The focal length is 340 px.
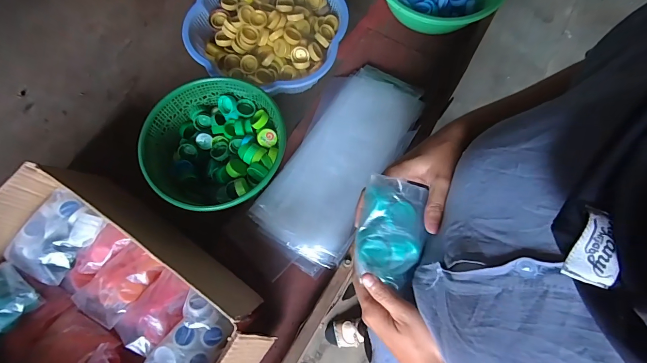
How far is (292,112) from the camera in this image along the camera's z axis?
589 mm

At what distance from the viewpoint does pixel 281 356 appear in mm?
480

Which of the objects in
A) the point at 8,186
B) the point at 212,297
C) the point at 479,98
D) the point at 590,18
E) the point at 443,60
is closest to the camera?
the point at 212,297

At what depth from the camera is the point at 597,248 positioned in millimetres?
153

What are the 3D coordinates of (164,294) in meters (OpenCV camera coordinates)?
(-0.216, 0.155, 0.457)

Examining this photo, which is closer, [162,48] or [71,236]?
[71,236]

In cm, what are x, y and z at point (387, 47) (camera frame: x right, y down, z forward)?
(12.2, -25.4, 63.6)

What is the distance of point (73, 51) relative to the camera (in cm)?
63.8

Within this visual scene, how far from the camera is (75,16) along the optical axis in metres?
0.665

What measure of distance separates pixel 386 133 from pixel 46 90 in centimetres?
62.0

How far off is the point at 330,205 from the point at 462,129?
9.89 inches

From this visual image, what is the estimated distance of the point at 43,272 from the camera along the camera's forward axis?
1.462ft

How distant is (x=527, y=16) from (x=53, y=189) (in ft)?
6.380

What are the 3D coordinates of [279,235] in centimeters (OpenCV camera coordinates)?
(-6.9, 8.4, 52.1)

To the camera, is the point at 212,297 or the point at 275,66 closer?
the point at 212,297

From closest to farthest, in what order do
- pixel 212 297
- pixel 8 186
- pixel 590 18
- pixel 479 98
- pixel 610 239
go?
pixel 610 239 → pixel 212 297 → pixel 8 186 → pixel 479 98 → pixel 590 18

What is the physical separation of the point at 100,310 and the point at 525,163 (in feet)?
1.707

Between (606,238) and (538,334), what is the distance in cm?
7.5

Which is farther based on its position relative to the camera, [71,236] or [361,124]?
[361,124]

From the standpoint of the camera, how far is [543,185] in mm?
210

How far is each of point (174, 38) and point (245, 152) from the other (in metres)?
0.298

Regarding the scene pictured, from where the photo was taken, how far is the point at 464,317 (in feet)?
0.759

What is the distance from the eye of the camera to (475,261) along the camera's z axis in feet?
0.761
